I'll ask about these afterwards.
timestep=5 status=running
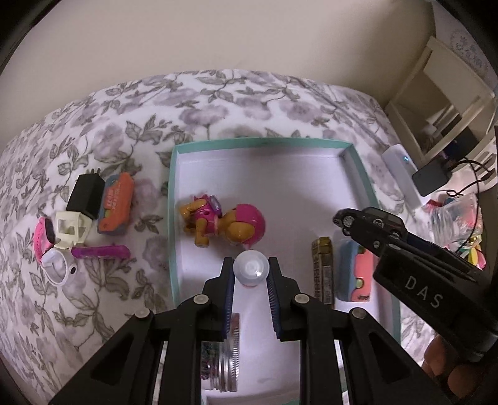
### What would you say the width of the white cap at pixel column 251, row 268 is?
1.9 centimeters

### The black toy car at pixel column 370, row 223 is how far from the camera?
12.4 centimeters

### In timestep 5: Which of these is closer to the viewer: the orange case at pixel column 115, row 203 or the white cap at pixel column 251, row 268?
the white cap

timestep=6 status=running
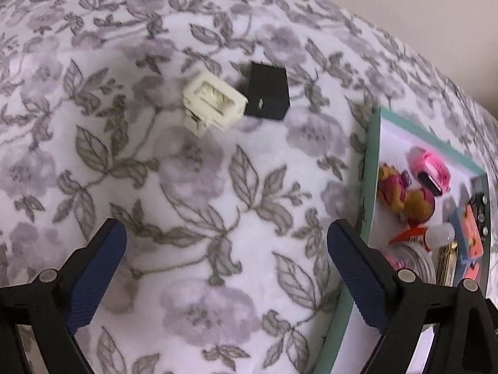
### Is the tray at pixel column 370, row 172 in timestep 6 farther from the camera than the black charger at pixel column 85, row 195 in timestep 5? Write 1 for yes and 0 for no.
1

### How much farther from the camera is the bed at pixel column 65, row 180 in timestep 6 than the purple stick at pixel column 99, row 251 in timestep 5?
4.9 centimeters

